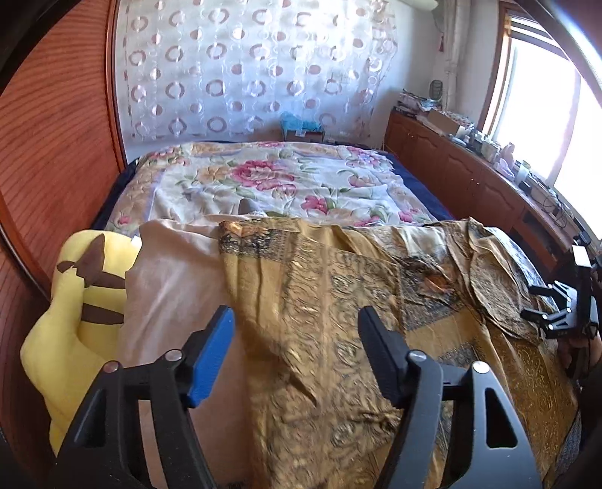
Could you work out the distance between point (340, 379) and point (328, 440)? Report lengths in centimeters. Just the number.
4.2

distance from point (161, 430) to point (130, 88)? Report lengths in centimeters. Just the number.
202.6

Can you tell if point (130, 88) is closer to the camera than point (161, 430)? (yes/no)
No.

